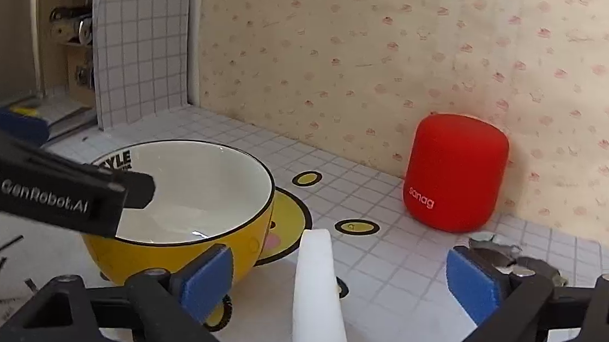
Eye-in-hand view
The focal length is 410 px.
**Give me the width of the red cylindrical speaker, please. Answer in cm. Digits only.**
7.5

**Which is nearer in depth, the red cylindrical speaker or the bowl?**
bowl

